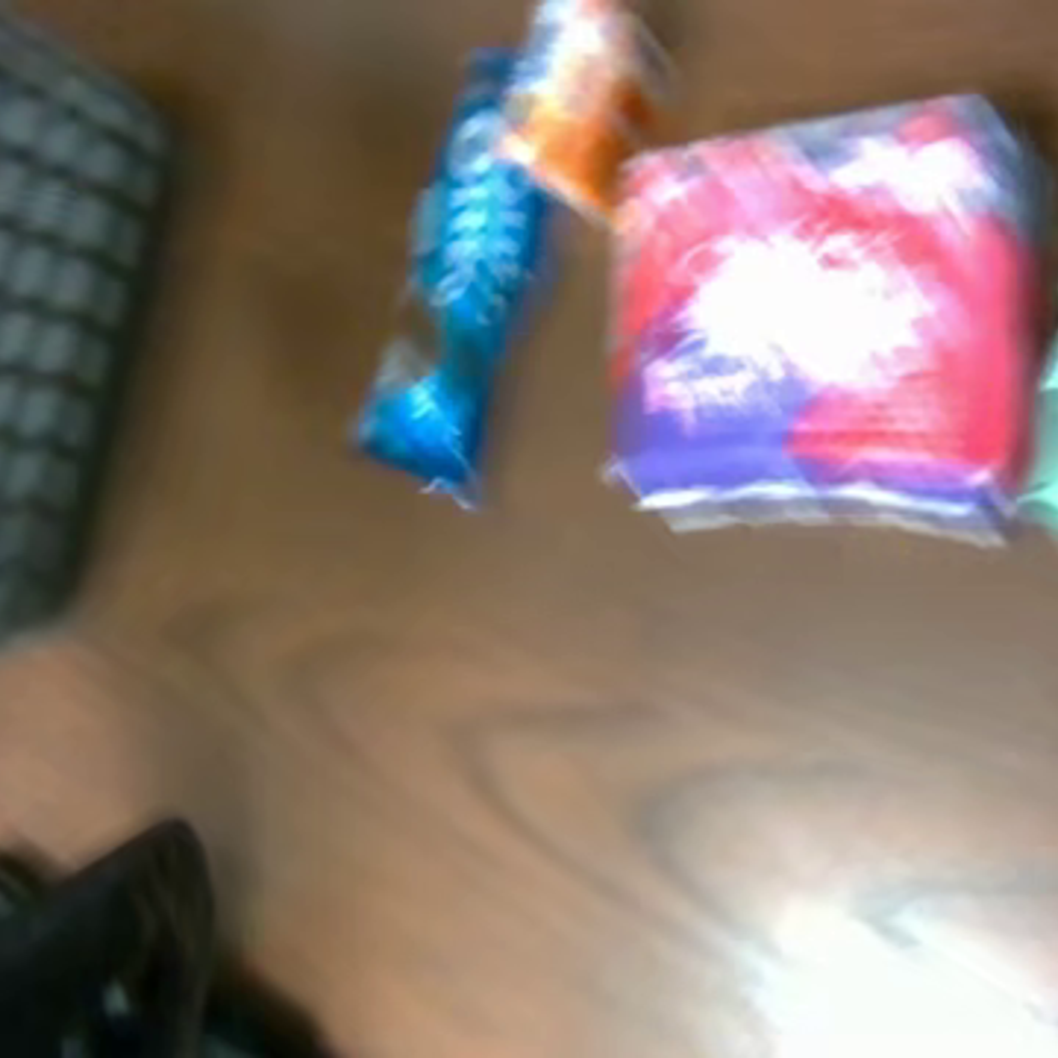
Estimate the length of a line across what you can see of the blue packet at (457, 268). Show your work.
Actual size ~ 5.4 cm
Opposite edges: (415, 256), (533, 291)
Apparent size = sqrt((533 - 415)**2 + (291 - 256)**2) = 123 px
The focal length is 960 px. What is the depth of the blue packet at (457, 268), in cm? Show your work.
Depth = focal length * actual size / apparent size = 960 * 5.4 / 123 = 42.1 cm
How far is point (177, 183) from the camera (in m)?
0.563
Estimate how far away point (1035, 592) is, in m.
0.307
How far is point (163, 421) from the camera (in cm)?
54.9
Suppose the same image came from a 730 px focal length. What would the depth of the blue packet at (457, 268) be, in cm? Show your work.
Depth = focal length * actual size / apparent size = 730 * 5.4 / 123 = 32.0 cm
